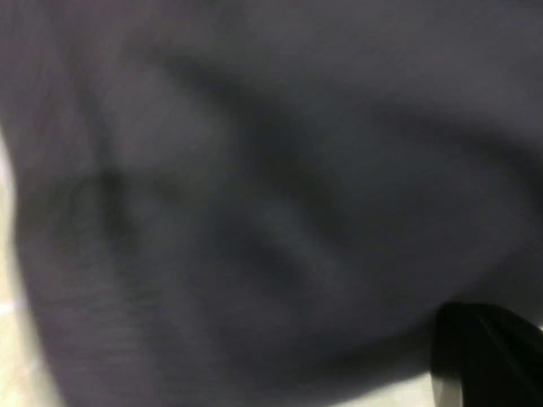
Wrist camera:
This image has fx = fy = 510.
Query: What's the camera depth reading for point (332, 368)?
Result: around 152 millimetres
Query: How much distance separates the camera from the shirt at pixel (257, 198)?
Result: around 145 millimetres
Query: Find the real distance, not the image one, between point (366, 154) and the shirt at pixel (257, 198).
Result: around 33 millimetres
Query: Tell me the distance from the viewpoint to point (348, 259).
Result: around 147 millimetres
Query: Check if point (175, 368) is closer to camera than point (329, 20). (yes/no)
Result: no
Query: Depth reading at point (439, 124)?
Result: around 139 millimetres
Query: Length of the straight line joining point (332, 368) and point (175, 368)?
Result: around 47 millimetres
